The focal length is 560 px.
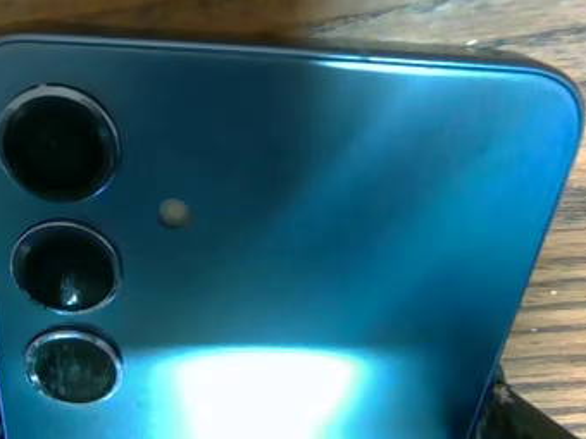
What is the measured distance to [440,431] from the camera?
93 mm

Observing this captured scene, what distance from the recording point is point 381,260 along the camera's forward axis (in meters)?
0.08

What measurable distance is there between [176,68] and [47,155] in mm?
19

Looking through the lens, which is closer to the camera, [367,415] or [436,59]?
[436,59]

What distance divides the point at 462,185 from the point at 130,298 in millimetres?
46

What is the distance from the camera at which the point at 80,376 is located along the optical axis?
0.08 meters

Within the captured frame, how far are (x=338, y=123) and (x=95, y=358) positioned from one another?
0.156ft

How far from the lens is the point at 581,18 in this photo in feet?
0.24

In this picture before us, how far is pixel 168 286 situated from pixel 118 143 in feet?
0.07

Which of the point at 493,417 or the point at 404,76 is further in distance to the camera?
the point at 493,417

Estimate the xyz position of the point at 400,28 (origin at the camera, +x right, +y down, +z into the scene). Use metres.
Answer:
(0.013, -0.023, 0.070)

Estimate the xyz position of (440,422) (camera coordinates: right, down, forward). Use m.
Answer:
(0.023, 0.032, 0.093)

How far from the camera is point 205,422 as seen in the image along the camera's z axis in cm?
8.7

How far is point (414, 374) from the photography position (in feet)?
0.29

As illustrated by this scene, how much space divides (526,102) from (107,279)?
0.06 m

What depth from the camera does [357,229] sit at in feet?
0.25

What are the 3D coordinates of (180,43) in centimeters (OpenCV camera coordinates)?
(-1.3, -2.0, 6.4)

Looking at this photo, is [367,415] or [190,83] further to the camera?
[367,415]

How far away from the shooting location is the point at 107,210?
0.07 m

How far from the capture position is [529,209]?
7.8cm
